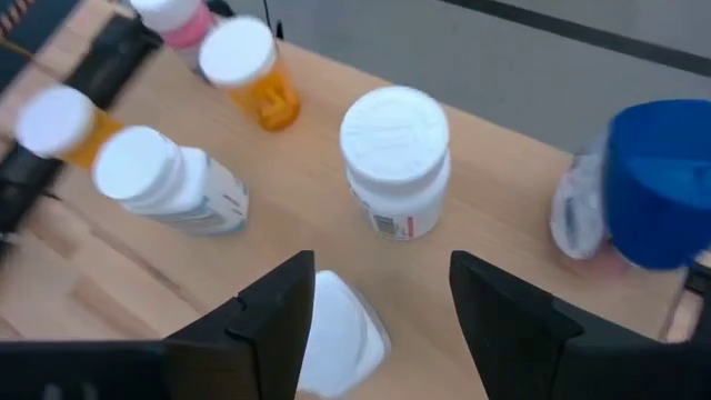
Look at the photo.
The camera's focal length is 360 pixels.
Question: Distance between end-effector fingertips and the white bottle near (169, 183)? I need it in centimeters.
Answer: 12.5

Question: teleop check: sideways distance from claw to the pink bottle near (181, 18)? I need it in centimeters. Count right as positive.
Answer: -12.2

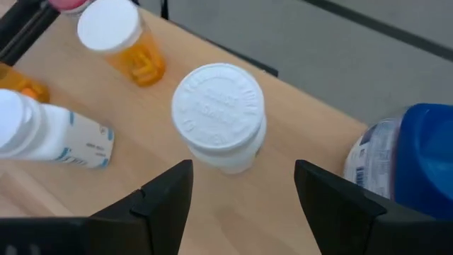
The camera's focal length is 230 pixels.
Question: Distance between end-effector fingertips and the white bottle near (47, 134)? I need it in centimeters.
Answer: 12.3

